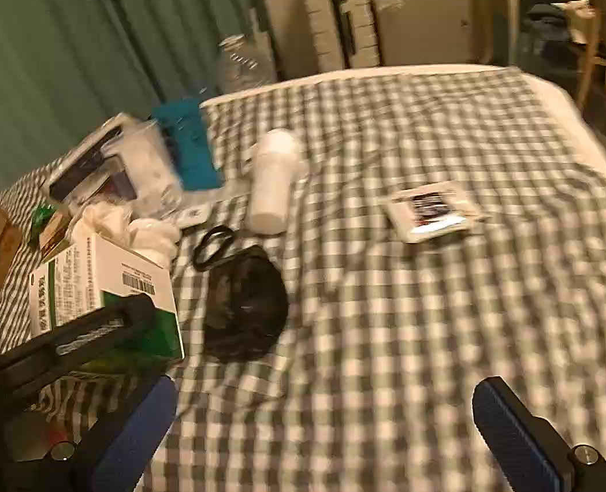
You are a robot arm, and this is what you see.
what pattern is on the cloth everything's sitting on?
Checked (gingham)

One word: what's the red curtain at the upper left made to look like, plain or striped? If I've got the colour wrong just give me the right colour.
Green

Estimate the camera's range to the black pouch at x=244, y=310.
8.6 inches.

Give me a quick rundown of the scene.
A cloth-covered table has a cluster of items on its left side, including a green and white box, a white cylindrical container, a dark pouch-like item and some packets. A small white packet sits apart on the right, and a green curtain hangs behind at the upper left. The gripper's jaws show at the bottom corners.

